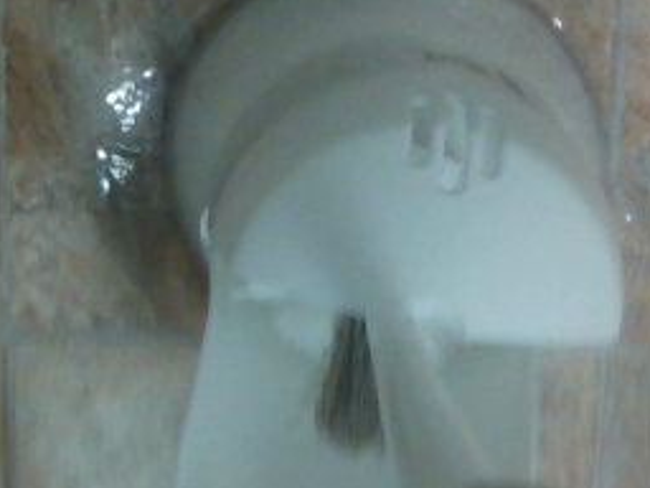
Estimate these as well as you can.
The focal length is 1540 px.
The distance between the lens and the surface at (x=69, y=341) is 49.8 cm.
The distance between the lens and the surface at (x=95, y=263) is 49.3 cm.
The distance between the lens and the surface at (x=79, y=153) is 48.4 cm.
The distance between the lens and the surface at (x=100, y=146) is 48.3 cm.
The distance between the lens and the surface at (x=87, y=133) is 48.2 cm.
The distance between the lens and the surface at (x=107, y=80) is 47.8 cm.
The distance from the camera to the surface at (x=67, y=138) is 48.2 cm.
